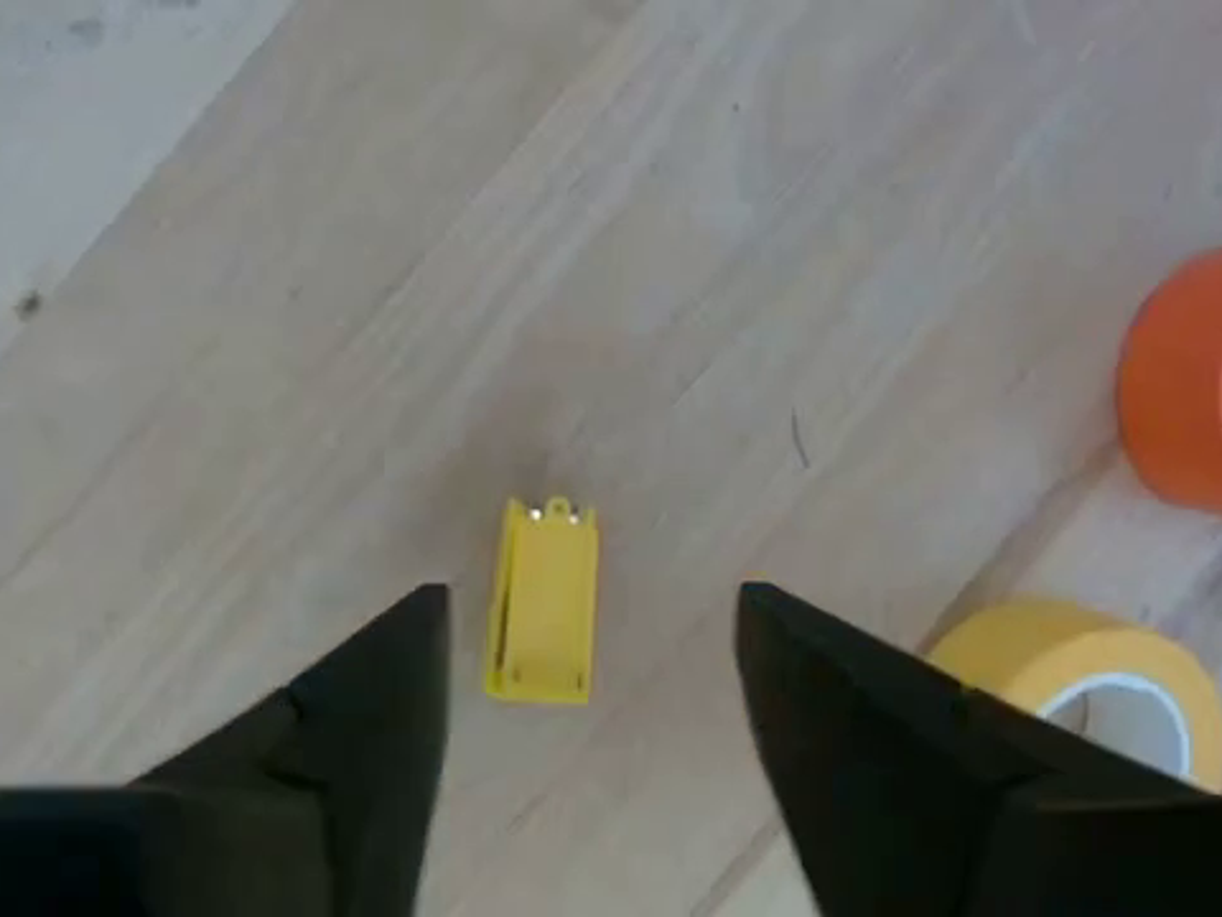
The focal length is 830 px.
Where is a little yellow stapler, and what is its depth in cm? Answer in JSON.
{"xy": [546, 602], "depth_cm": 15.1}
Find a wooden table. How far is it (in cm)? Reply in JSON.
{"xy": [72, 383], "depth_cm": 15.2}
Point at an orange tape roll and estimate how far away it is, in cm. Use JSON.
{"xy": [1220, 383], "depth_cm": 16.3}
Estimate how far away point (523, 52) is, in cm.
15.6
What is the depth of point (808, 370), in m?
0.173
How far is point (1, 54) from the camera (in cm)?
14.3
